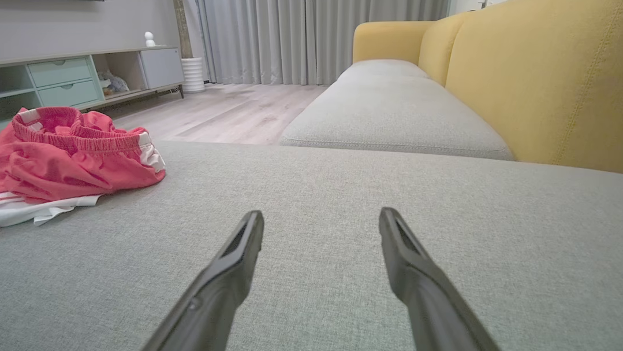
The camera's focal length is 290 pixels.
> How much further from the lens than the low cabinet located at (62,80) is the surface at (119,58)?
about 66.2 cm
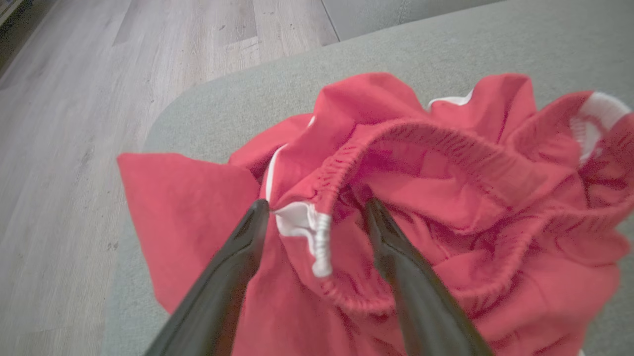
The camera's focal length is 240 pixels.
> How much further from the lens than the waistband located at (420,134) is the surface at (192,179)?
about 2.2 cm
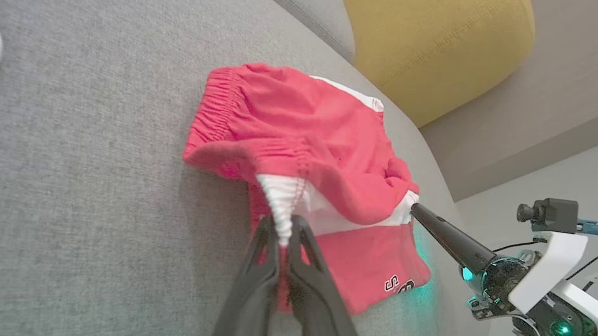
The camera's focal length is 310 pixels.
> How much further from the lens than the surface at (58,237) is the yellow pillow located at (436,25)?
about 59.3 cm
